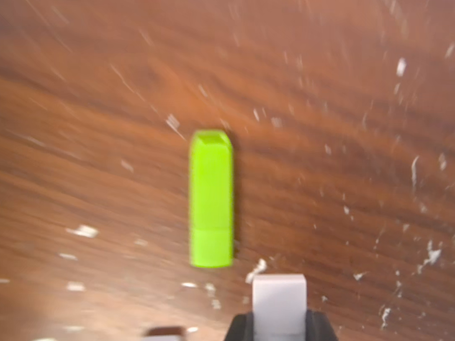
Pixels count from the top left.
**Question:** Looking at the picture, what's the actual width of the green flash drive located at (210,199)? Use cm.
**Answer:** 2.2 centimetres

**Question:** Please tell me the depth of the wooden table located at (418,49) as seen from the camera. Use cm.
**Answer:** 15.8 centimetres

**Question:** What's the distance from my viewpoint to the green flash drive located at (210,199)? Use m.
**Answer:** 0.135 metres

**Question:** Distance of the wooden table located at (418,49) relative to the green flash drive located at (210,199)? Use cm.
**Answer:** 13.7 centimetres

